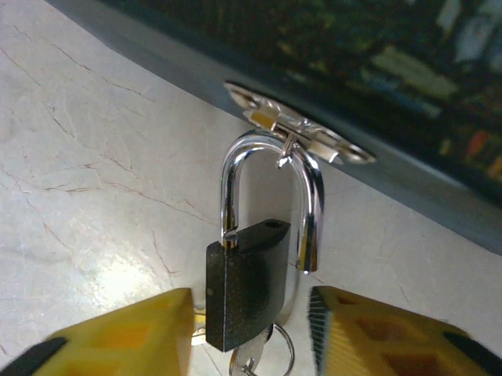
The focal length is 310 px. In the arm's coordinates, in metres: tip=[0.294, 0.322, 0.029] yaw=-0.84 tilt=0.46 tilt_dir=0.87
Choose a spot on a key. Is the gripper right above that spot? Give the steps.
Key: pixel (249, 362)
Going straight down, the gripper lands at: (252, 305)
Gap right in the picture ~ -0.002 m
Gap up in the picture ~ -0.025 m
Picture right, in the arm's axes = (cos(yaw), sin(yaw)) = (cos(-0.84), sin(-0.84)) = (0.667, -0.745)
Picture up, in the arm's axes = (-sin(yaw), cos(yaw)) = (0.745, 0.667)
Move = gap right * picture right + gap up * picture up = -0.002 * (0.667, -0.745) + (-0.025) * (0.745, 0.667) = (-0.020, -0.015) m
Target = tip + move = (0.294, 0.322) + (-0.020, -0.015) = (0.274, 0.307) m
Distance to move = sqrt((-0.020)**2 + (-0.015)**2) = 0.025 m
Lined up (within 0.02 m)? 0.025 >= 0.02, so no
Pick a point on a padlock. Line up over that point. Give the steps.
Padlock: pixel (247, 292)
Going straight down, the gripper lands at: (252, 305)
Gap right in the picture ~ -0.001 m
Gap up in the picture ~ 0.005 m
Picture right, in the arm's axes = (cos(yaw), sin(yaw)) = (cos(-0.84), sin(-0.84)) = (0.667, -0.745)
Picture up, in the arm's axes = (-sin(yaw), cos(yaw)) = (0.745, 0.667)
Move = gap right * picture right + gap up * picture up = -0.001 * (0.667, -0.745) + 0.005 * (0.745, 0.667) = (0.003, 0.004) m
Target = tip + move = (0.294, 0.322) + (0.003, 0.004) = (0.297, 0.326) m
Distance to move = sqrt(0.003**2 + 0.004**2) = 0.005 m
Lined up already (within 0.02 m)? 0.005 < 0.02, so yes
